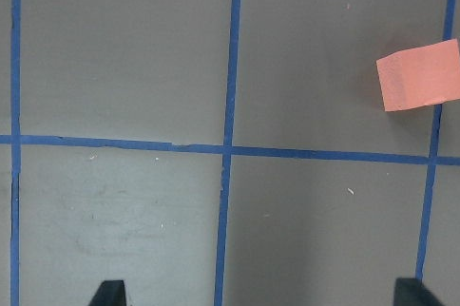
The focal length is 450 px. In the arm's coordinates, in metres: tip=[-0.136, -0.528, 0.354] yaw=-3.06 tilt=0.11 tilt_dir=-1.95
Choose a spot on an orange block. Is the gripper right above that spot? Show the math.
Orange block: at (419, 76)
Where the gripper would land: (229, 180)
Offset right in the image ≈ 0.193 m
Offset up in the image ≈ 0.110 m
Image right, in the arm's axes = (cos(yaw), sin(yaw)) = (cos(-3.06), sin(-3.06)) = (-0.997, -0.082)
Image up, in the arm's axes = (-sin(yaw), cos(yaw)) = (0.082, -0.997)
Move = offset right · image right + offset up · image up = 0.193 · (-0.997, -0.082) + 0.110 · (0.082, -0.997) = (-0.183, -0.125) m
New position = tip + move = (-0.136, -0.528) + (-0.183, -0.125) = (-0.319, -0.653) m
Length of the move = √((-0.183)² + (-0.125)²) = 0.222 m
Lined up (within 0.02 m)? 0.222 ≥ 0.02, so no
